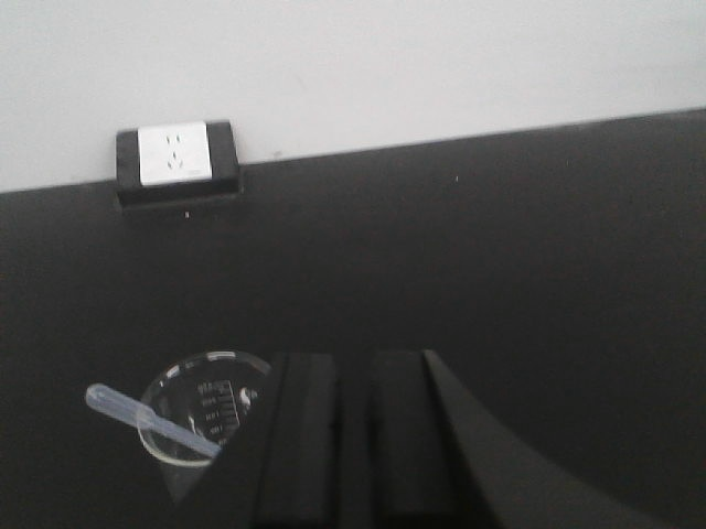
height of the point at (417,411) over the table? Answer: ~253 millimetres
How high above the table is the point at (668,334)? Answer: ~0 millimetres
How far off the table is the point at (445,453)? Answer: ~255 millimetres
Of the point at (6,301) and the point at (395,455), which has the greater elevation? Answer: the point at (395,455)
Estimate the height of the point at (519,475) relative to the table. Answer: ~264 millimetres
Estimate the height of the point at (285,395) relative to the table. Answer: ~256 millimetres
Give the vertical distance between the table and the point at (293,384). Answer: ~255 millimetres
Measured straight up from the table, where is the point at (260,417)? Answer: ~257 millimetres
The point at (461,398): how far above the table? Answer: ~254 millimetres
